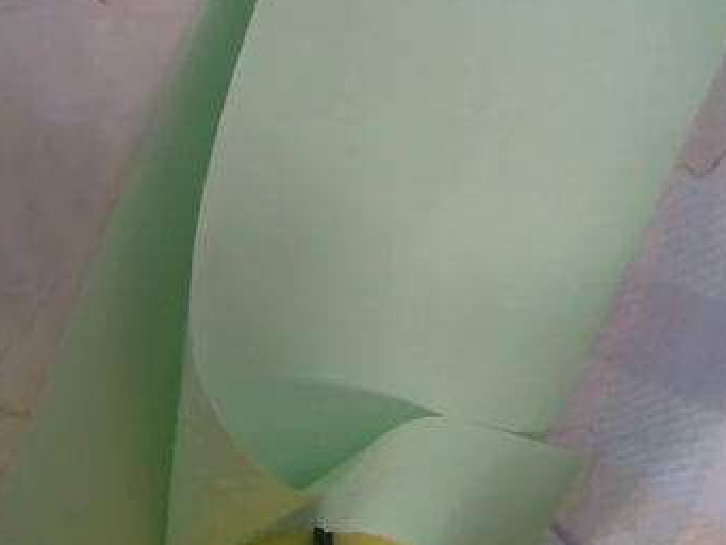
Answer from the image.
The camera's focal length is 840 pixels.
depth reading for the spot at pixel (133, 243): 2.4 inches.
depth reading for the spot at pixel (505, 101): 3.6 inches.
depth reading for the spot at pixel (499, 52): 3.5 inches.
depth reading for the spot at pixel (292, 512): 3.5 inches.
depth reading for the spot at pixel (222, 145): 2.5 inches.
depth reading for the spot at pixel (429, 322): 3.8 inches.
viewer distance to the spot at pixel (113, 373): 2.5 inches.
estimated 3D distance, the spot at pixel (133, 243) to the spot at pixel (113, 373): 0.4 inches.
